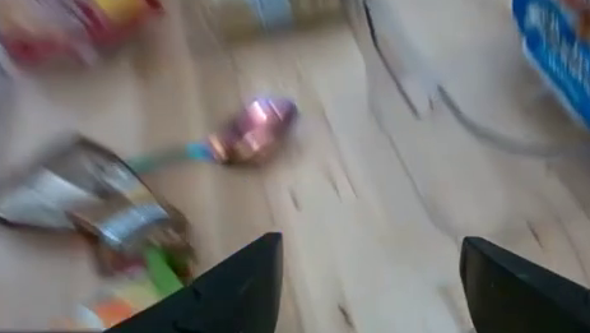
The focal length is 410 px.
Q1. What's the camera depth reading for the brown packet at (94, 199) in centimeters? Roughly is fine. Answer in a sentence.
A1. The brown packet at (94, 199) lies at roughly 25 centimeters from the camera.

Q2. Can you see whether point (533, 245) or the pink spoon at (251, 128) is farther from the camera? Answer in a sentence.
A2. Comparing point (533, 245) with the pink spoon at (251, 128), the object at greater depth is the pink spoon at (251, 128).

Q3. Where along the depth axis is point (49, 46), counting from the camera in centimeters? Roughly is fine. Answer in a sentence.
A3. From the viewpoint of this photo, point (49, 46) is 33 centimeters away.

Q4. Need depth of point (501, 176) from the camera. Measure in centimeters. Roughly is fine. Tell me briefly.
A4. The range from the camera to point (501, 176) is 25 centimeters.

Q5. Guess how far point (467, 179) is from the lens. Measure in centimeters. Roughly is fine. Tell me briefly.
A5. Point (467, 179) is at a depth of 25 centimeters.

